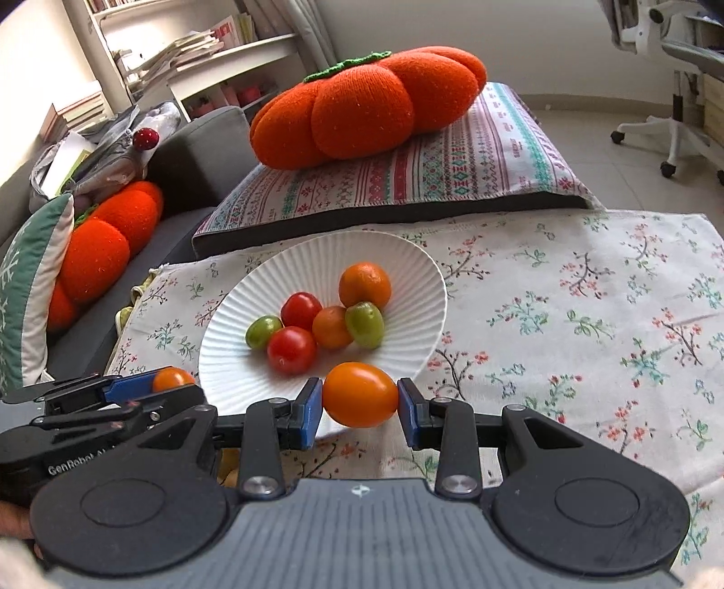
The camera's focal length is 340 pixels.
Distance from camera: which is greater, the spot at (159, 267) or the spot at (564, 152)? Between the spot at (564, 152) and the spot at (159, 267), the one that lies farther from the camera is the spot at (564, 152).
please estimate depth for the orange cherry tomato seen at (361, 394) In this image, the depth of the orange cherry tomato seen at (361, 394) is roughly 5.1 inches.
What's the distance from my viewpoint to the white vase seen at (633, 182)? I'd need a view that shows the white vase, and this one doesn't.
